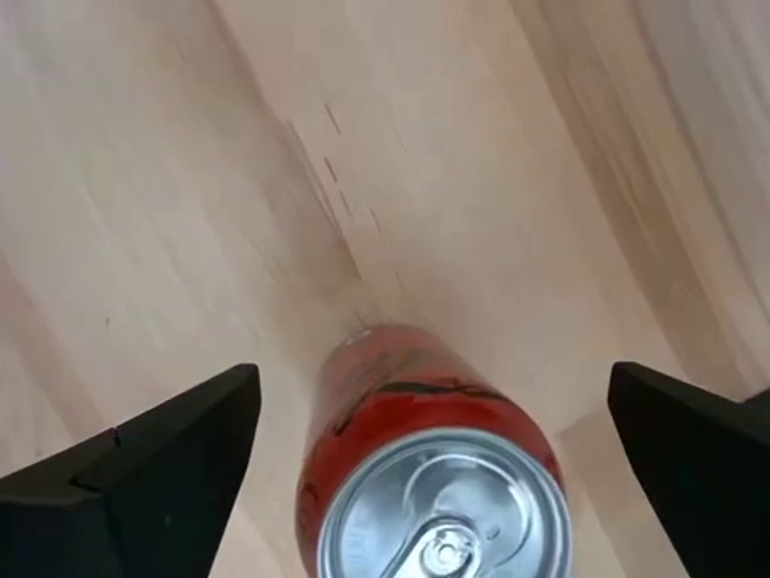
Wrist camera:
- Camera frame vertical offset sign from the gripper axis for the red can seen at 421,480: Down
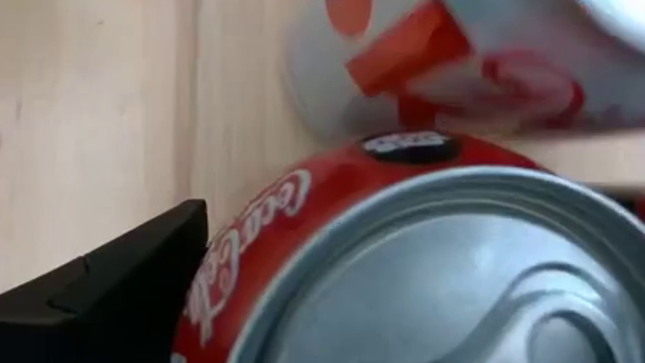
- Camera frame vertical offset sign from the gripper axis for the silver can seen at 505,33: Up
